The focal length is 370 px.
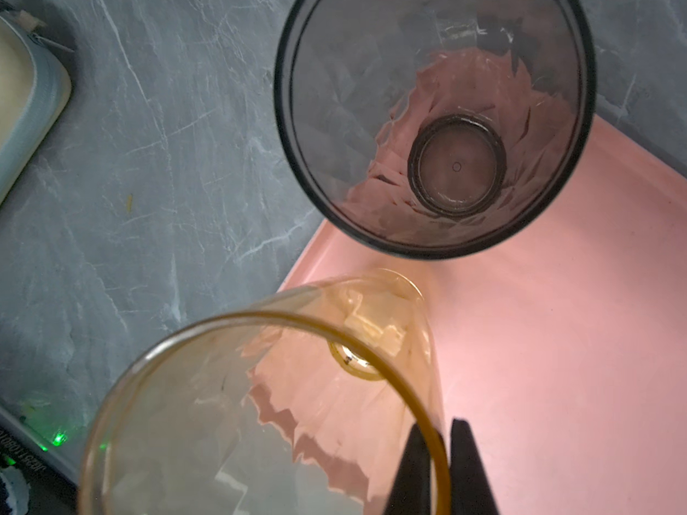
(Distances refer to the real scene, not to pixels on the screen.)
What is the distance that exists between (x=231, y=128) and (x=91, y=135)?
0.106m

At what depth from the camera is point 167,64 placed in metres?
0.281

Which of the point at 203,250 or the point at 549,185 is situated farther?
the point at 203,250

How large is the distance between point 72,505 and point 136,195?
20.7 cm

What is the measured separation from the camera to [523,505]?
221 mm

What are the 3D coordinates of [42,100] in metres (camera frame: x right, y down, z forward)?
(-0.188, -0.096, 0.284)

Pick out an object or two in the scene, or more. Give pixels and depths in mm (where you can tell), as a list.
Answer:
- flat salmon-pink plastic tray (627,369): 194 mm
- tall amber see-through tumbler (257,425)

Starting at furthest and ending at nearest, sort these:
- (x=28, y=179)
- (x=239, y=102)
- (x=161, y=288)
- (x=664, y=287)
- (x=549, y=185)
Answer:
(x=28, y=179)
(x=161, y=288)
(x=239, y=102)
(x=664, y=287)
(x=549, y=185)

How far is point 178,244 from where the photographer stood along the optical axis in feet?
0.947

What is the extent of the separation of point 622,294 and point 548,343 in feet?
0.171

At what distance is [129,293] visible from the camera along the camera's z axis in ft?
0.998

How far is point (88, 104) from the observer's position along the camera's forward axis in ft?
0.996

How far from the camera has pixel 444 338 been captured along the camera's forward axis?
0.229 m

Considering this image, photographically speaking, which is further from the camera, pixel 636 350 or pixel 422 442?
pixel 636 350

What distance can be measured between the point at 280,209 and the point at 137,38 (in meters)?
0.152

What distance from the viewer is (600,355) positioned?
7.81 inches

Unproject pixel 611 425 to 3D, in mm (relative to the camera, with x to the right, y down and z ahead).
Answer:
(162, 97, 199)

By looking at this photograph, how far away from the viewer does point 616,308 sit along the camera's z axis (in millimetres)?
193
